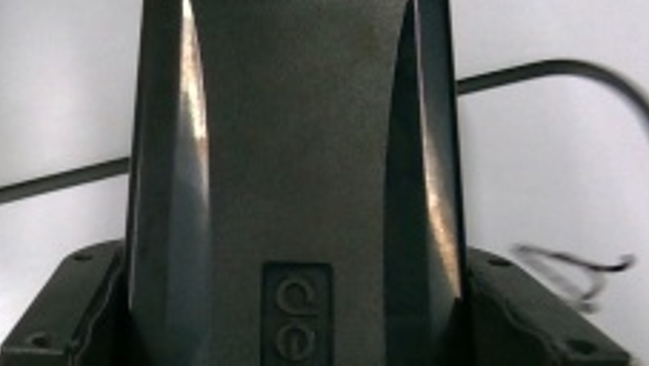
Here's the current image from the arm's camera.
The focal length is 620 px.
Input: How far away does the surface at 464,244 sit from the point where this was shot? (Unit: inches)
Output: 3.4 in
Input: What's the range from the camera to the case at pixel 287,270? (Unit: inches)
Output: 3.1 in
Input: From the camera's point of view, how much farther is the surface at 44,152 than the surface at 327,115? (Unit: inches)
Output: 1.3 in
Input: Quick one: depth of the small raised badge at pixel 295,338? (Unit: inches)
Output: 3.0 in
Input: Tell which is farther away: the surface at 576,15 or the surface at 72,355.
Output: The surface at 576,15
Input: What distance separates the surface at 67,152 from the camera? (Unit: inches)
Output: 4.8 in
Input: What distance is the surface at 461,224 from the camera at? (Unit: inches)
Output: 3.4 in
